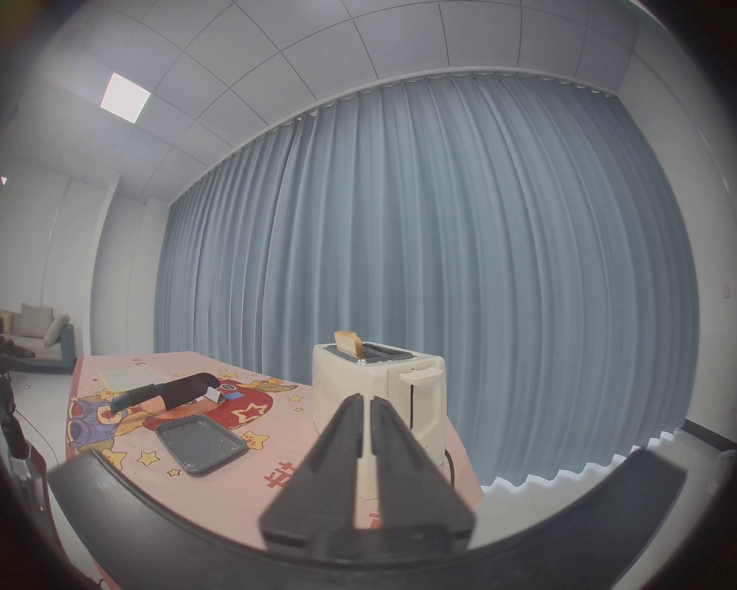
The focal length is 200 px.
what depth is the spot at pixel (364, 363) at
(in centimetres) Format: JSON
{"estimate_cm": 22.4}
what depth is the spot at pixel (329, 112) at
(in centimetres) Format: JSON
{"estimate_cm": 134.9}
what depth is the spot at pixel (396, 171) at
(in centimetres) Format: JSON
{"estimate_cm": 111.5}
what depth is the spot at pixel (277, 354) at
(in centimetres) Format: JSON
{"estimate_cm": 121.0}
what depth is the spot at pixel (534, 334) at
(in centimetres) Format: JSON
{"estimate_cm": 75.9}
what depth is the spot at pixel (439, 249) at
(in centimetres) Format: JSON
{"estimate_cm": 97.1}
